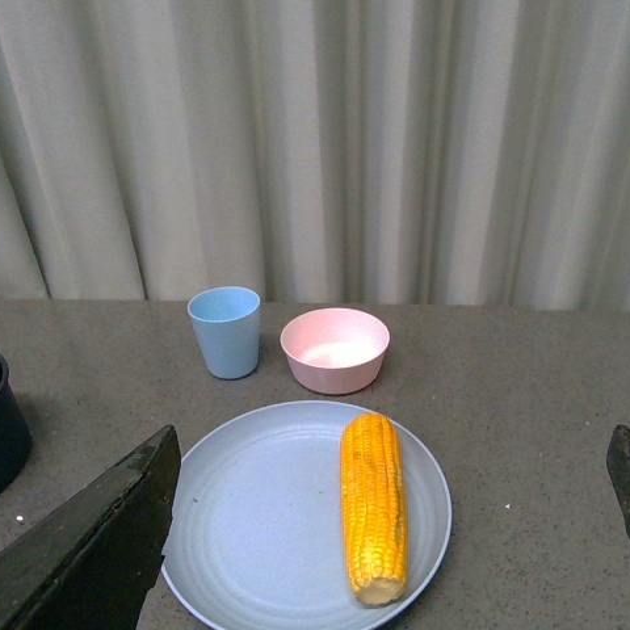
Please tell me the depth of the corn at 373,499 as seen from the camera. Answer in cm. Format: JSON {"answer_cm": 37.3}
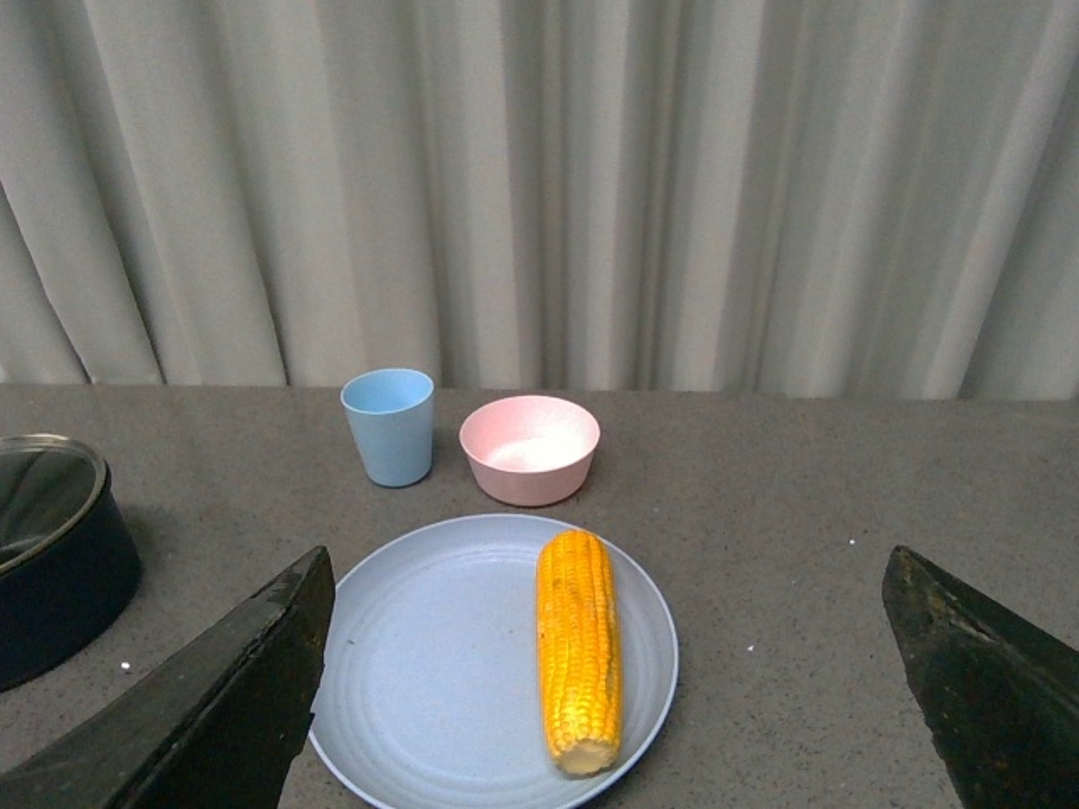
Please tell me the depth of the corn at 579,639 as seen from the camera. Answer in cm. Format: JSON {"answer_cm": 37.6}
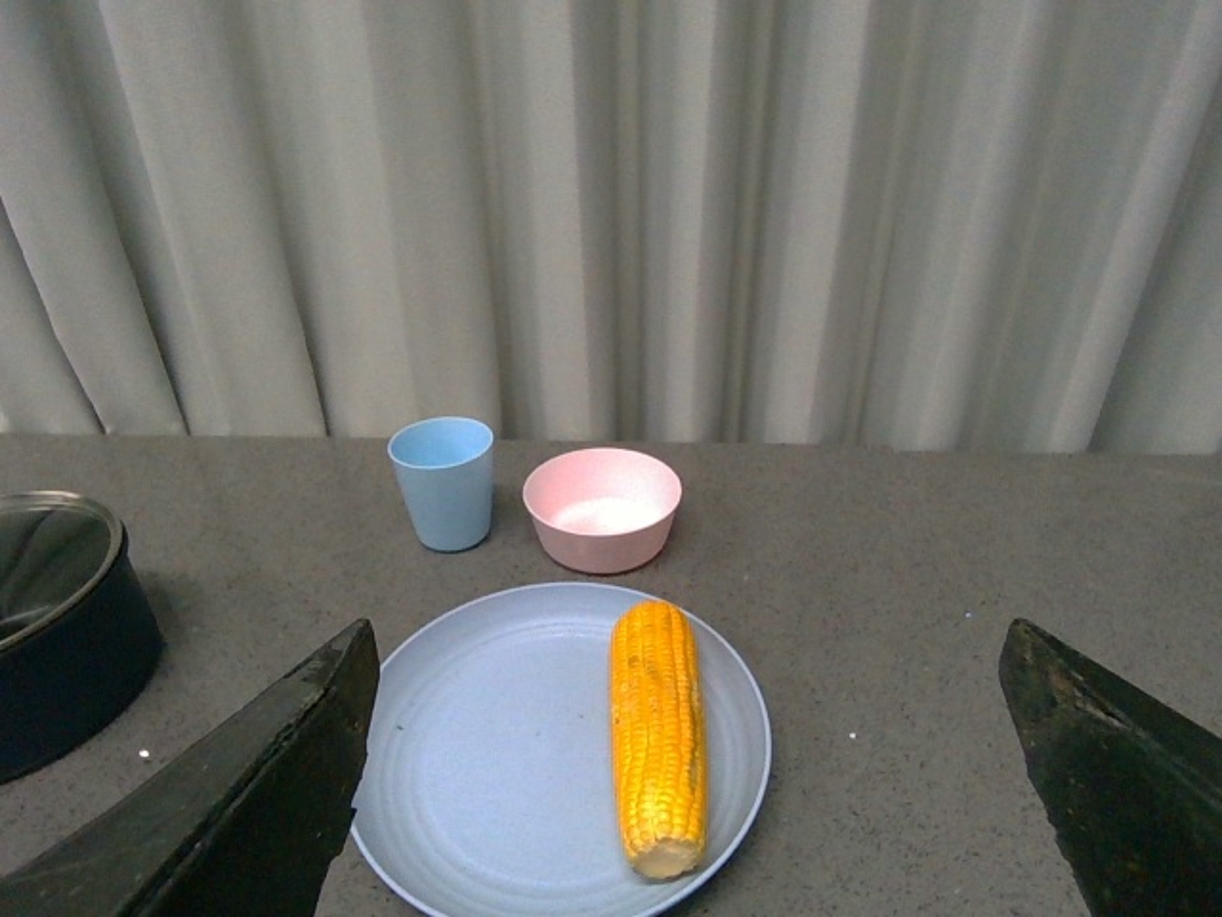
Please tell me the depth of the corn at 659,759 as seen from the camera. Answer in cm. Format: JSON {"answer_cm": 35.8}
